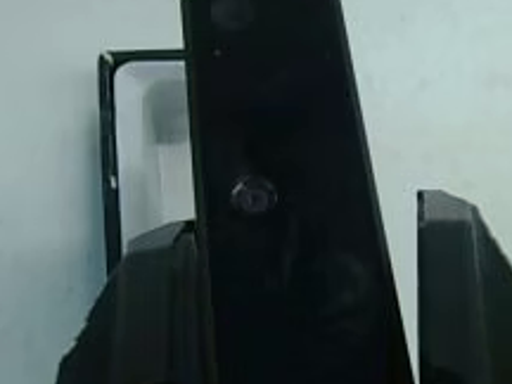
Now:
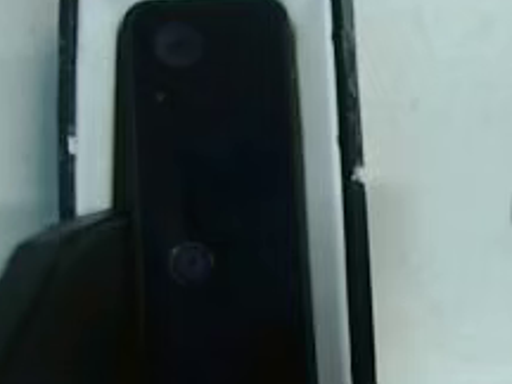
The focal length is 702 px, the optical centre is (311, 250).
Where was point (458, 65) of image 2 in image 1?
[404, 116]
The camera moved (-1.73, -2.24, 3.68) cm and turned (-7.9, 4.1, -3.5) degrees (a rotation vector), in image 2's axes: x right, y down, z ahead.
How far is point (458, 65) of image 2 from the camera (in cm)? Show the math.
In image 1: (404, 116)
Lens distortion: small
Corrected for the turn = (404, 116) rotated by (7.9, -4.1, 3.5) degrees = (367, 18)
Parallax in x = 367 - 458 = -91 px
Pixels from centre = 367 - 311 = 56 px
Depth = (focal length * move right - pixels from centre * move ahead) / parallax = (702 * (-1.73) - 56 * 3.68) / (-91) = (-1214.46 - 206.08) / (-91) = -1420.54 / (-91) = 15.6 cm
